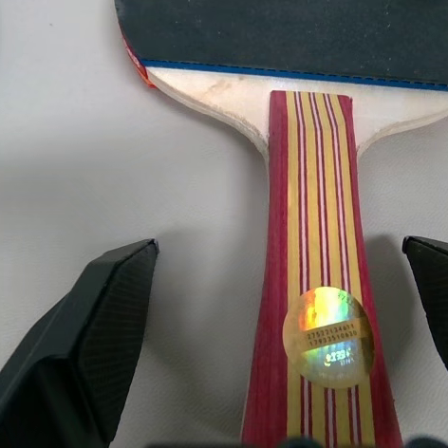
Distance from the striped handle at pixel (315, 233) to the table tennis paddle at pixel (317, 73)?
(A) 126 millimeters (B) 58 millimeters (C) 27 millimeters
B
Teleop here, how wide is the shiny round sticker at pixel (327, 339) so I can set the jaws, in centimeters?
1.9 centimeters
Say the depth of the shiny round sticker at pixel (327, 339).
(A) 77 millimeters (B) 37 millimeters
A
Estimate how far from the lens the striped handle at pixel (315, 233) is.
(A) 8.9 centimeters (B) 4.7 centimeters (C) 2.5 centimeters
A
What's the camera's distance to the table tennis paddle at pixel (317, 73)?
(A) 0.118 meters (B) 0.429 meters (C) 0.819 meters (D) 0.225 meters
A
